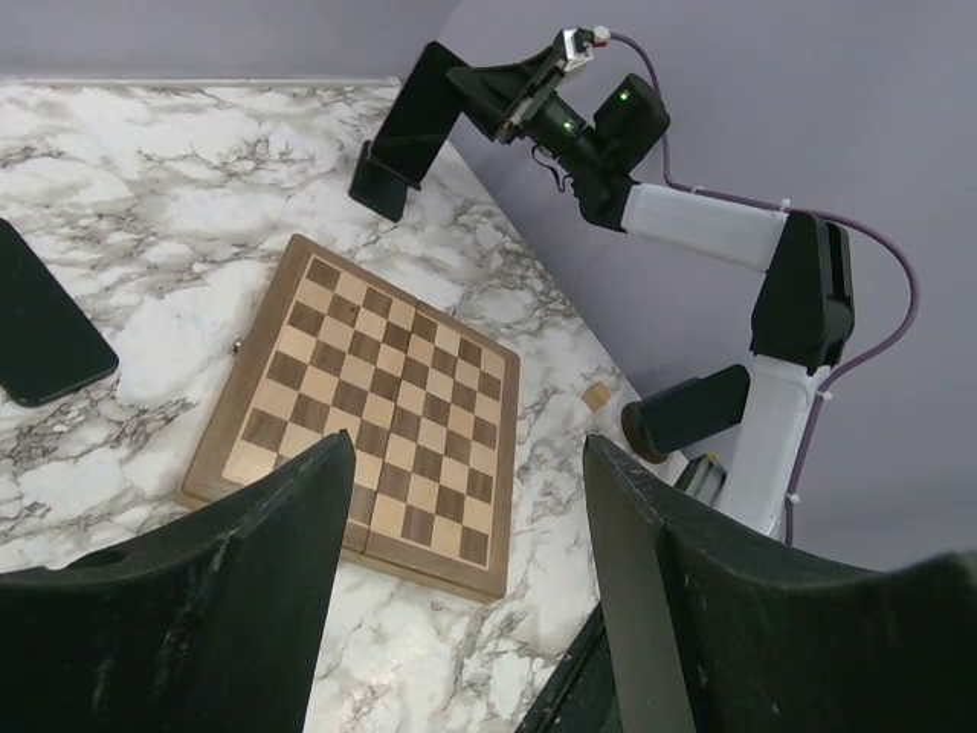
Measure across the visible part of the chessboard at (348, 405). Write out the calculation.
Actual size ≈ 28.6 cm
Endpoints: (232, 366), (513, 461)
Apparent size = sqrt((513 - 232)^2 + (461 - 366)^2) = 297 px
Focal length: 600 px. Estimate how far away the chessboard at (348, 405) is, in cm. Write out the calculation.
Distance = focal length * actual size / apparent size = 600 * 28.6 / 297 = 57.8 cm
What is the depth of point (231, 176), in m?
0.609
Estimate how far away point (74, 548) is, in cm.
38.0
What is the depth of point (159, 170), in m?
0.560
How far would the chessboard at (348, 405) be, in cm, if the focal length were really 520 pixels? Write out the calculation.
Distance = focal length * actual size / apparent size = 520 * 28.6 / 297 = 50.1 cm
